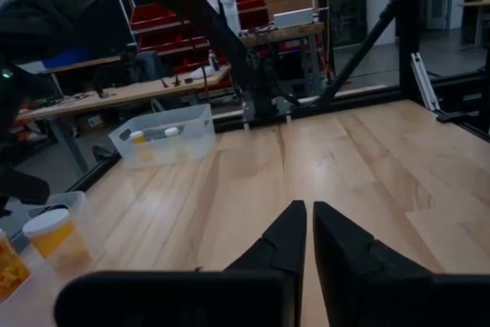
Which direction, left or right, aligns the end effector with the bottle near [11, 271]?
left
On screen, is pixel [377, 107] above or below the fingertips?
above
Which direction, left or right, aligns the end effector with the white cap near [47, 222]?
left
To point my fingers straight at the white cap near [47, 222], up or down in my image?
down
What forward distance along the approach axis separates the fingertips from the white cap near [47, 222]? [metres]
0.185 m
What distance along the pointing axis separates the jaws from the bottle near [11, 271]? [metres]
0.179 m
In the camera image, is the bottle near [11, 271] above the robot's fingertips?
no
